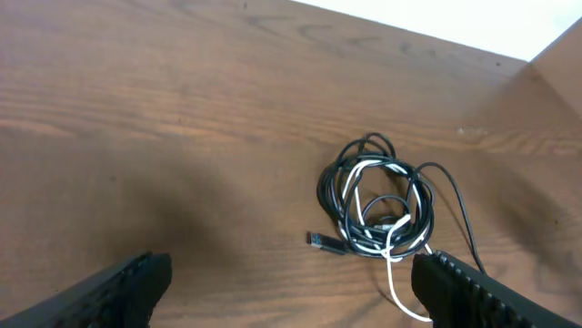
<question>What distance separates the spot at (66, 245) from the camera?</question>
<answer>I'd say 0.219 m.</answer>
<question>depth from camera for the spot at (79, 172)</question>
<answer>It's about 0.251 m away.</answer>
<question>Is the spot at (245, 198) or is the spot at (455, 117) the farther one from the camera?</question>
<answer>It would be the spot at (455, 117).</answer>
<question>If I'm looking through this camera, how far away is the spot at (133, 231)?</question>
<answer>I'd say 0.241 m.</answer>
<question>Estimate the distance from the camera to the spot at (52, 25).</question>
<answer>That's 0.325 m.</answer>
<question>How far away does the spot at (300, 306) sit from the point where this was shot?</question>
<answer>Roughly 0.256 m from the viewpoint.</answer>
